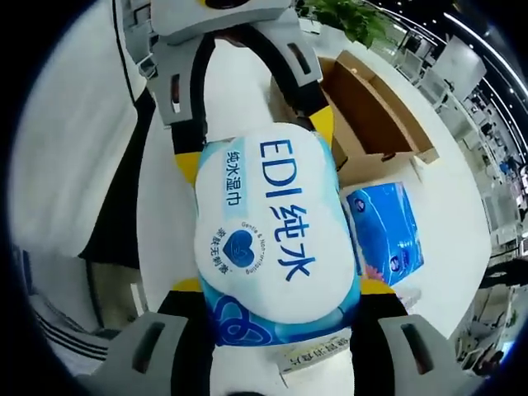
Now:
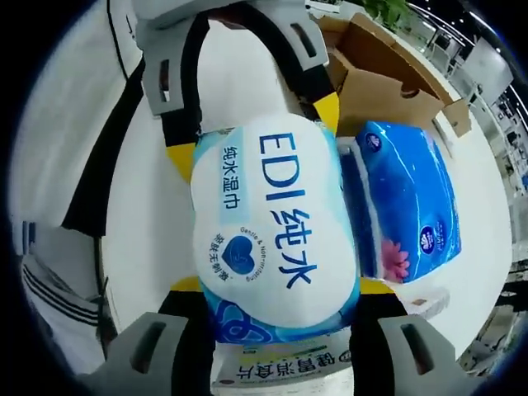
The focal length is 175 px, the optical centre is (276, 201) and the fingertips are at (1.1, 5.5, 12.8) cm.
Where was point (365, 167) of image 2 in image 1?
[353, 220]
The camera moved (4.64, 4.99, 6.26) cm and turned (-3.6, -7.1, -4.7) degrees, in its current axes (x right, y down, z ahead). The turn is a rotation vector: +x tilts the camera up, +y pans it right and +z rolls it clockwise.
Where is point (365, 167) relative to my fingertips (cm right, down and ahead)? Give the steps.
In image 1: (353, 220)
Lens distortion: too large to triangulate
Estimated depth ≈ 13.4 cm
Right of the camera ≈ 7.6 cm
Down from the camera ≈ -2.8 cm
Offset = (right, down, depth) − fingertips = (7.6, -2.8, 13.4) − (1.1, 5.5, 12.8) = (6.5, -8.3, 0.6) cm
Would the fingertips close on that exact spot? no
